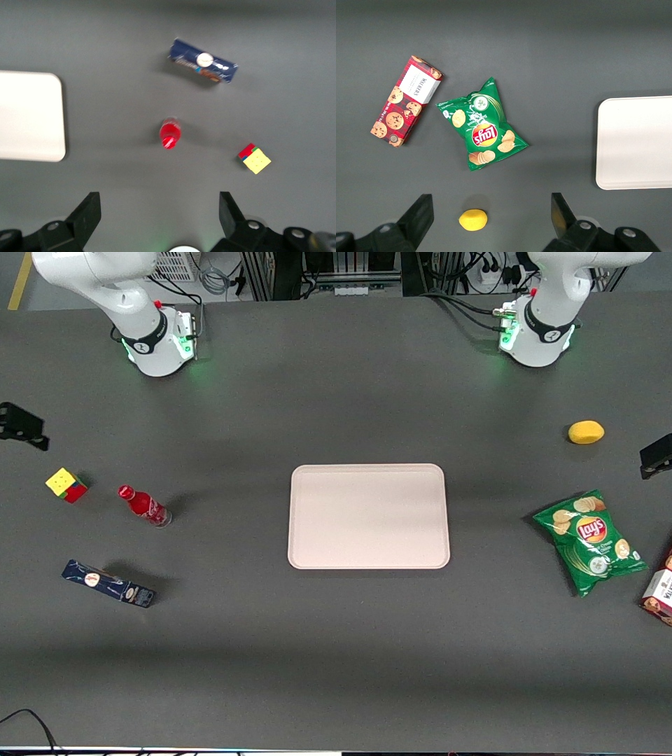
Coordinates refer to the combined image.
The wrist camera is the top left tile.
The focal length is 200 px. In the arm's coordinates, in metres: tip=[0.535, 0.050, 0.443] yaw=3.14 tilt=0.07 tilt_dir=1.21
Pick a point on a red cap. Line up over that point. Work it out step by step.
Red cap: pixel (169, 141)
Spot straight below the gripper: (171, 113)
Error right in the picture ≈ -0.001 m
Error up in the picture ≈ -0.034 m
Picture right, in the arm's axes = (cos(yaw), sin(yaw)) = (cos(3.14), sin(3.14)) = (-1.000, 0.002)
Picture up, in the arm's axes = (-sin(yaw), cos(yaw)) = (-0.002, -1.000)
Move = error right × picture right + error up × picture up = -0.001 × (-1.000, 0.002) + (-0.034) × (-0.002, -1.000) = (0.001, 0.034) m
Goal = tip + move = (0.535, 0.050) + (0.001, 0.034) = (0.536, 0.084) m
Distance to move = √(0.001² + 0.034²) = 0.034 m
Lined up already (within 0.02 m)? 0.034 ≥ 0.02, so no
